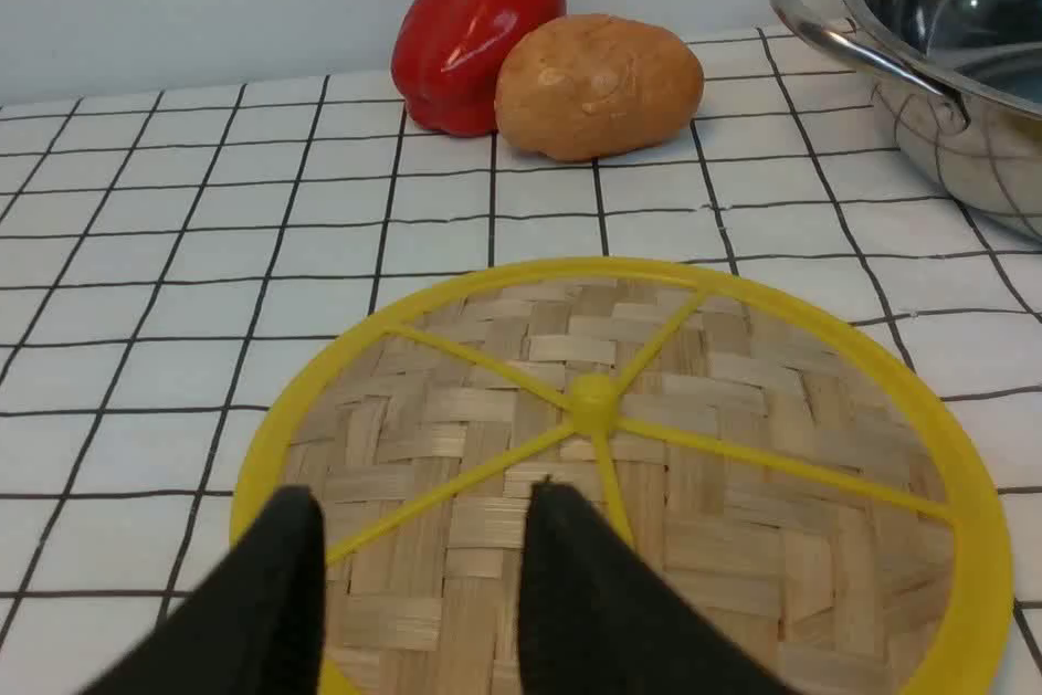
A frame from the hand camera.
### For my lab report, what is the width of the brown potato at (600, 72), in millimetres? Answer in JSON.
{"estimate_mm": 60}

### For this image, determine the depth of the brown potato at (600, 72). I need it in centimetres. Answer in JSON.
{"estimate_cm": 42.1}

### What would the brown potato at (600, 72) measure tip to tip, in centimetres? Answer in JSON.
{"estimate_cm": 8.9}

